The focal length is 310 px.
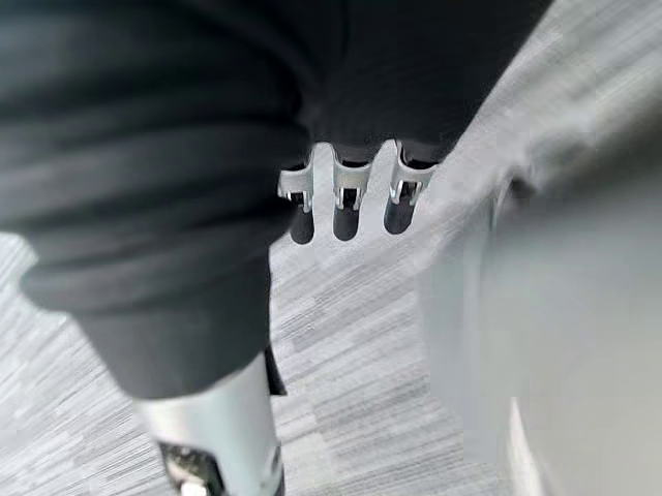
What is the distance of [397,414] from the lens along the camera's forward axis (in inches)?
22.99

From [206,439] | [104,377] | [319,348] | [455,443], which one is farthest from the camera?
[104,377]

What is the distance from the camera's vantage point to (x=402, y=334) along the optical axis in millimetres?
595

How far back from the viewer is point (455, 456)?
1.736 feet

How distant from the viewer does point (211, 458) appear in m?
0.06

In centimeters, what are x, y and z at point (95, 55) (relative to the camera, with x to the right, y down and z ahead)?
(-2.7, -2.4, 3.6)

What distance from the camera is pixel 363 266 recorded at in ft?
2.11

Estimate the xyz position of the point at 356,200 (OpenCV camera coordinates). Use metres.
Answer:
(0.017, -0.032, 0.166)

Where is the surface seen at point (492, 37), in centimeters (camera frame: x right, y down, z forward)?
(3.5, -4.6, 6.5)

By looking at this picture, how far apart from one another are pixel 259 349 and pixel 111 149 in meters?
0.04

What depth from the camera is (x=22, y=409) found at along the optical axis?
1269 millimetres

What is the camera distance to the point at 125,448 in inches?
35.79

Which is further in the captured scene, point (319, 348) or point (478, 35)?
point (319, 348)

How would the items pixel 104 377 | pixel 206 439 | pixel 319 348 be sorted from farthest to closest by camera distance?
1. pixel 104 377
2. pixel 319 348
3. pixel 206 439

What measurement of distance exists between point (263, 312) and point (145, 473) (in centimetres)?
108.7

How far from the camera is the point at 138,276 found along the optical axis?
0.05 m

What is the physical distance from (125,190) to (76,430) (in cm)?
141.2

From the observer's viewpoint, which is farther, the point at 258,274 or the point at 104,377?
the point at 104,377

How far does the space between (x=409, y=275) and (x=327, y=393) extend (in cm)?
29.6

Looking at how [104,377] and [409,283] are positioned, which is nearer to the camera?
[409,283]

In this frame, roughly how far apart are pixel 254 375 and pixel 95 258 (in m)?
0.04

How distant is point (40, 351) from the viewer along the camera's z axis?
1.25 meters

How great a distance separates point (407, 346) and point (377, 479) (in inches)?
10.06
